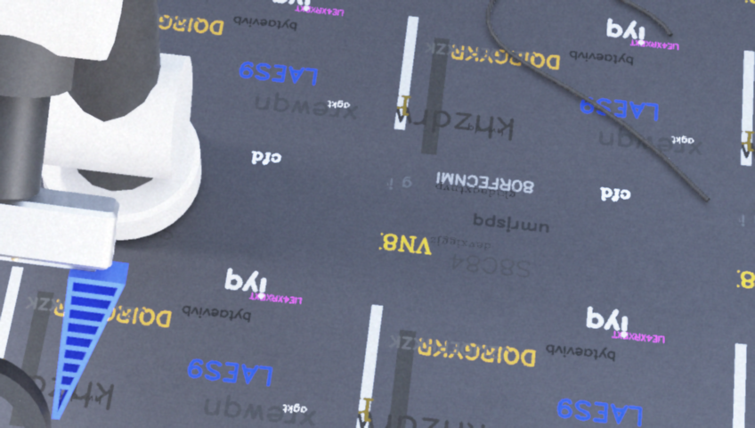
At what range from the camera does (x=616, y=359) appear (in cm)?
190.0

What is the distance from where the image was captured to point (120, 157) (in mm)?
1870

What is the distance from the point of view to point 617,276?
1942 mm

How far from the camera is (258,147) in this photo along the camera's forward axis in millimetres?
2003

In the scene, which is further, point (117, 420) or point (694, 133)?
point (694, 133)

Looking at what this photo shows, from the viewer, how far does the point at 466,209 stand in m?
1.97

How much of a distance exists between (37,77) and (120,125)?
0.47 metres

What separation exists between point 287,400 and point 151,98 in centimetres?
26.3

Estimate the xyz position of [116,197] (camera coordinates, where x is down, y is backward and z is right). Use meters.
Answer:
(-0.014, -1.930, -0.215)

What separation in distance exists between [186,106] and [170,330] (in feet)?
0.60

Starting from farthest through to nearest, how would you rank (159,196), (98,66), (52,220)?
(159,196)
(98,66)
(52,220)

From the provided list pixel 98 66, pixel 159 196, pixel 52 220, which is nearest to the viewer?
pixel 52 220

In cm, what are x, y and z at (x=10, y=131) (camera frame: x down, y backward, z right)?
(-4.9, -140.3, -22.0)

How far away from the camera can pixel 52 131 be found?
186.1 centimetres

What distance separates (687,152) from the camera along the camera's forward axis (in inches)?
79.17

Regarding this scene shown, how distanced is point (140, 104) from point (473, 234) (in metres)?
0.31

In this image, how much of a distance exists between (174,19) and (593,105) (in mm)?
377

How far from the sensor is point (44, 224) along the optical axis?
56.31 inches

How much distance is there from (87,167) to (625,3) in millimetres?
520

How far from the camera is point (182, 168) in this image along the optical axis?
1.95m

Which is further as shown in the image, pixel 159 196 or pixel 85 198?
pixel 159 196

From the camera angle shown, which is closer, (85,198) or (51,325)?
(85,198)

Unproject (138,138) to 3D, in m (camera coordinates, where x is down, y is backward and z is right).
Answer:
(-0.060, -1.857, -0.189)
